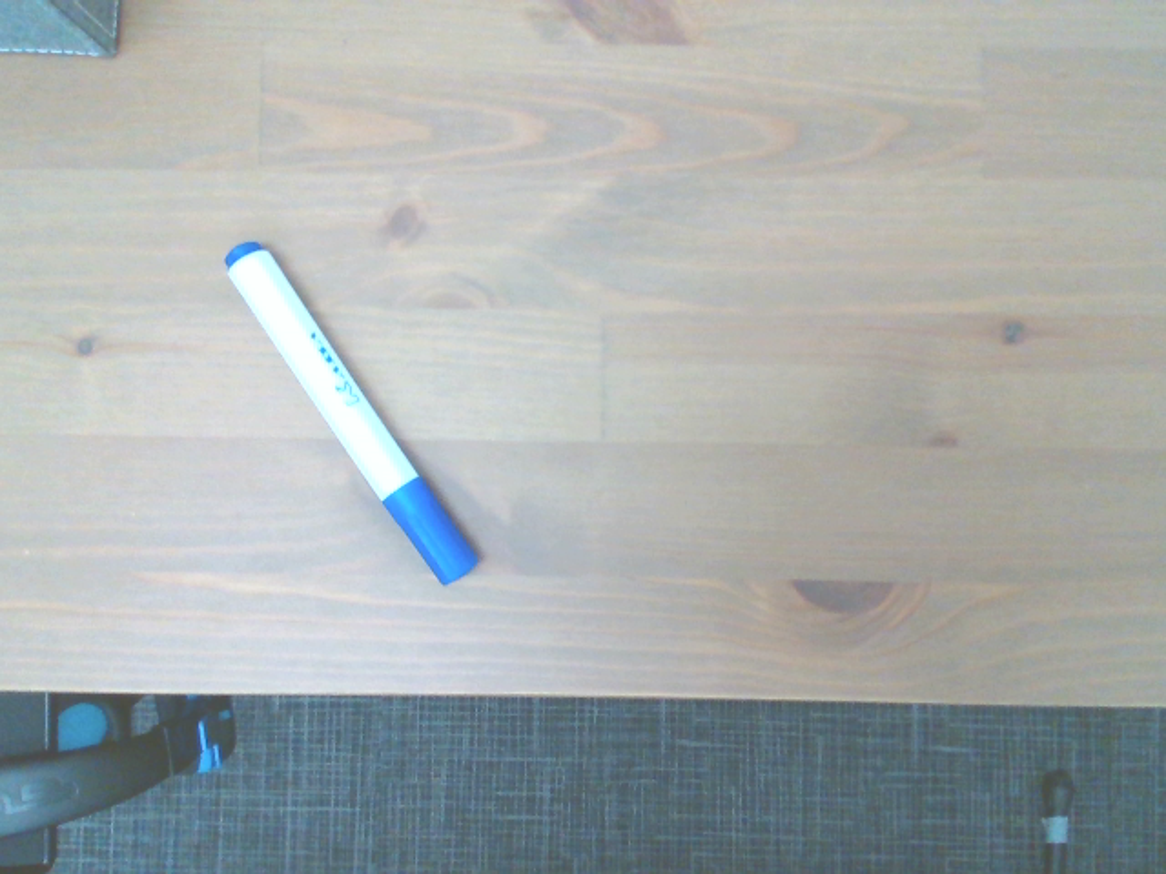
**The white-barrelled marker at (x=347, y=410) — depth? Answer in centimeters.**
Estimated at 36.3 centimeters.

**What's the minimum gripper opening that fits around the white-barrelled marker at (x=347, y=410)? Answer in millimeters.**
Maybe 15 millimeters.

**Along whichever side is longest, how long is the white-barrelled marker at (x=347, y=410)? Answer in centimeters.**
Looks like 13.2 centimeters.

